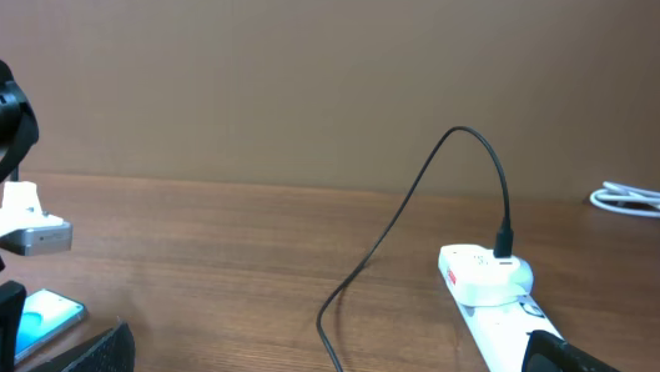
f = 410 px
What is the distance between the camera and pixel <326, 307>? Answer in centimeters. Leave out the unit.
38.6

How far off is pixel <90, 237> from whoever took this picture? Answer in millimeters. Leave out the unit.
504

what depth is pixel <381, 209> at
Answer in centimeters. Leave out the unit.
58.3

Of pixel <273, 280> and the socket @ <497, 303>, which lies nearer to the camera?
socket @ <497, 303>

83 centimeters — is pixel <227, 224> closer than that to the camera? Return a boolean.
true

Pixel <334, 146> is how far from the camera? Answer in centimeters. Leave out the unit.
62.9

